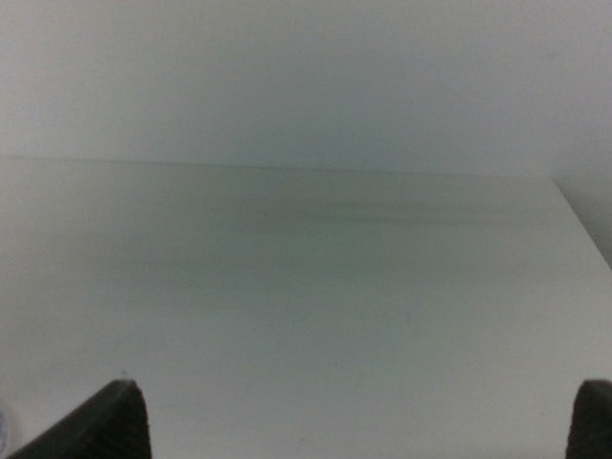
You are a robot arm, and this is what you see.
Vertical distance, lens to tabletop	25 cm.
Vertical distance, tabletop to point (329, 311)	0 cm.
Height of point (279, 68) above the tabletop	10 cm.
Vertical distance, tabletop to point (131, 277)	0 cm.
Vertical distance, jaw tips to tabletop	16 cm.
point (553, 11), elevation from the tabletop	15 cm.
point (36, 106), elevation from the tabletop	5 cm.
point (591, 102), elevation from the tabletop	8 cm.
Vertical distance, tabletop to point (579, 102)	8 cm.
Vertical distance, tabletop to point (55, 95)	7 cm.
